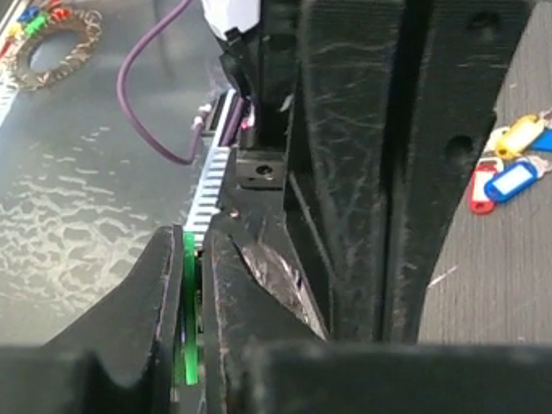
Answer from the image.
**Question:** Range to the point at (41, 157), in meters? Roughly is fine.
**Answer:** It's roughly 0.77 m from the lens.

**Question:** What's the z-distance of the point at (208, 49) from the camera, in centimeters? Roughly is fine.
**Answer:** Close to 79 cm.

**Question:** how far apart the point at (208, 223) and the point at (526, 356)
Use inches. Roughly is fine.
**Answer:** Roughly 24 in.

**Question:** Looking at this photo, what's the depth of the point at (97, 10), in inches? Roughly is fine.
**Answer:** 36 in or so.

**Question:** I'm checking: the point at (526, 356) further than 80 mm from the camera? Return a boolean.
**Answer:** false

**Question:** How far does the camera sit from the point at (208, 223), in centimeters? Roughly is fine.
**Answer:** 63 cm, roughly.

